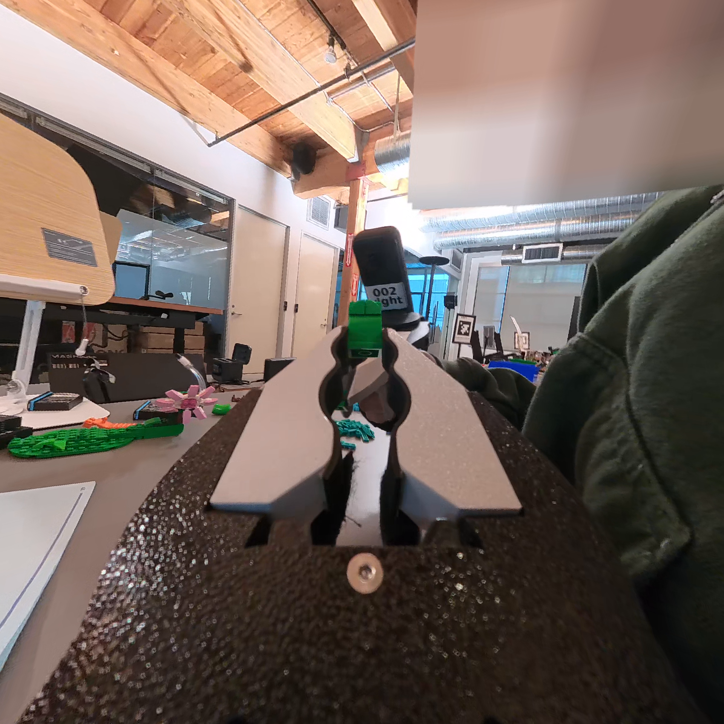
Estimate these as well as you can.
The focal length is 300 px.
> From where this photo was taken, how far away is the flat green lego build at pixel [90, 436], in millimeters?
317
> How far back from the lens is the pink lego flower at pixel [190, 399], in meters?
0.356
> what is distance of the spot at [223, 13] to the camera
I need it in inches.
96.5
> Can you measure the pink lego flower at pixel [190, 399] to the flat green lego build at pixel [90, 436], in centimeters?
9.7
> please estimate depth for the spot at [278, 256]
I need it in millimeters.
4868
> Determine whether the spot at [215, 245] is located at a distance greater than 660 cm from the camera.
no
